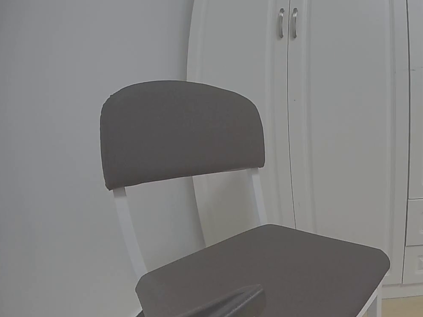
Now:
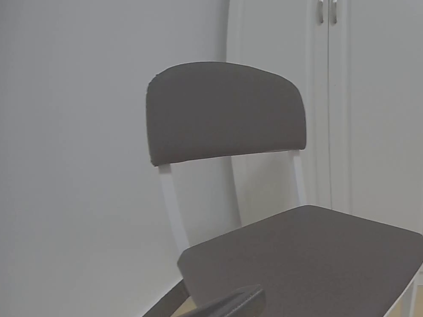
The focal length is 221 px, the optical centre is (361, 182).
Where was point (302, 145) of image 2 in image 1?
[261, 163]
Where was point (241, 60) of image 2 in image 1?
[200, 78]
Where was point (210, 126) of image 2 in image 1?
[164, 147]
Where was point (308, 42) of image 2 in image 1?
[268, 58]
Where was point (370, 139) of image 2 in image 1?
[331, 154]
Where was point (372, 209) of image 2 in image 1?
[337, 224]
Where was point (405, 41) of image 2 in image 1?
[364, 55]
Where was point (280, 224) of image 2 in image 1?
[238, 246]
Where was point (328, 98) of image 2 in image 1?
[288, 114]
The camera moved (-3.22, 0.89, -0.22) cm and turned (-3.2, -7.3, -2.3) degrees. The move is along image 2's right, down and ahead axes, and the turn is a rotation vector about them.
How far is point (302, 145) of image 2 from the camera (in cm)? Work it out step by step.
Match in image 1: (261, 163)
Lens distortion: too large to triangulate
Estimated depth ≈ 59.5 cm
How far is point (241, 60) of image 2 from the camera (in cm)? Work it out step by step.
Match in image 1: (200, 78)
Lens distortion: too large to triangulate
Estimated depth ≈ 67.6 cm
